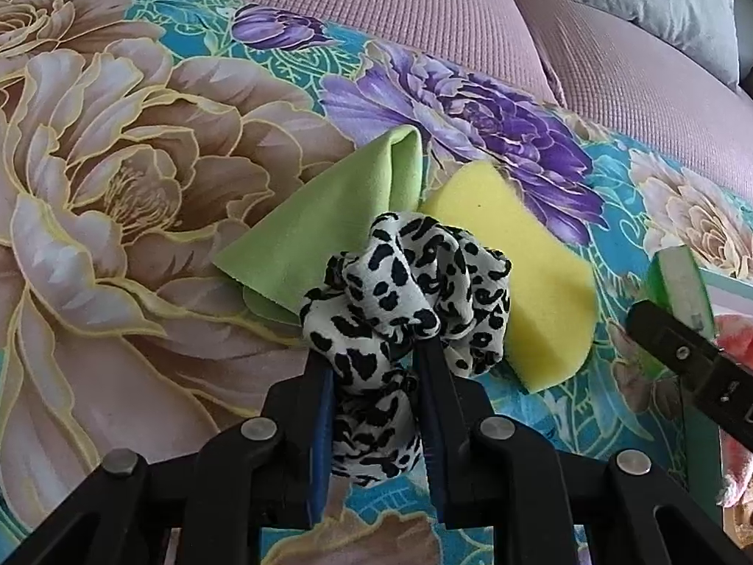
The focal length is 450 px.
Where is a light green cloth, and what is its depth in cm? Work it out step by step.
Position in the image: (329, 215)
Opposite edges: (244, 298), (421, 158)
Span in pixels = sqrt((421 - 244)^2 + (298 - 158)^2) = 226 px
Real span ≈ 9.2 cm
Depth = focal length * real span / span in pixels = 450 * 9.2 / 226 = 18.3 cm
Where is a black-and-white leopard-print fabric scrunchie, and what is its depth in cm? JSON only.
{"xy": [370, 288], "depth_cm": 10.8}
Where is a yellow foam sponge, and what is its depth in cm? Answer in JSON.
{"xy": [554, 298], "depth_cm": 18.3}
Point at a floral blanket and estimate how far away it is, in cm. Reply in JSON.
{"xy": [6, 222], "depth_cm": 15.9}
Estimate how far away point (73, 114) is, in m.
0.20
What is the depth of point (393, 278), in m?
0.11
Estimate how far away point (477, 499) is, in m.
0.06
